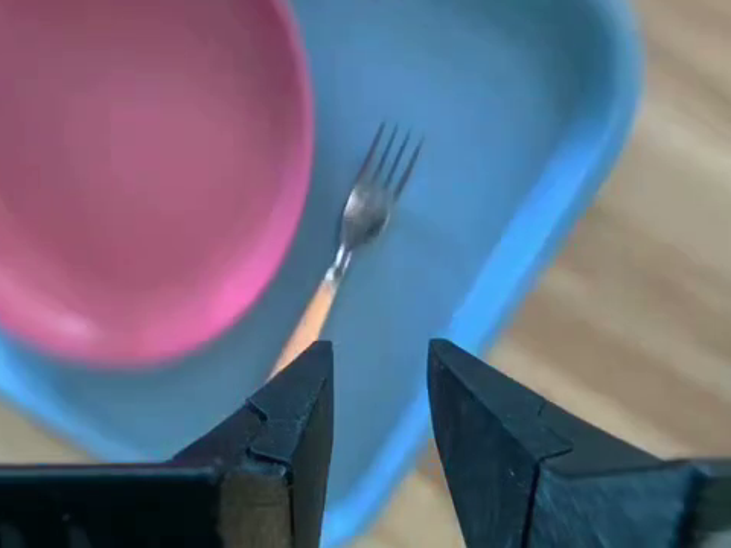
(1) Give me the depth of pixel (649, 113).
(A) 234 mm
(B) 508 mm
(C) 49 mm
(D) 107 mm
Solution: A
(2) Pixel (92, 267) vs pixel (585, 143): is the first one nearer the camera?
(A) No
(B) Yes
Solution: A
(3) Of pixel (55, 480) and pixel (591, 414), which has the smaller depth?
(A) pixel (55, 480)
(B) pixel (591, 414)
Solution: A
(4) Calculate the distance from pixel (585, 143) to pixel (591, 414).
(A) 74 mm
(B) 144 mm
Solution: B
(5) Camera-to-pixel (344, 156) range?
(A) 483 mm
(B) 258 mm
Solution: B
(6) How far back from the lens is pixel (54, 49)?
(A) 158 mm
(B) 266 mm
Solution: B
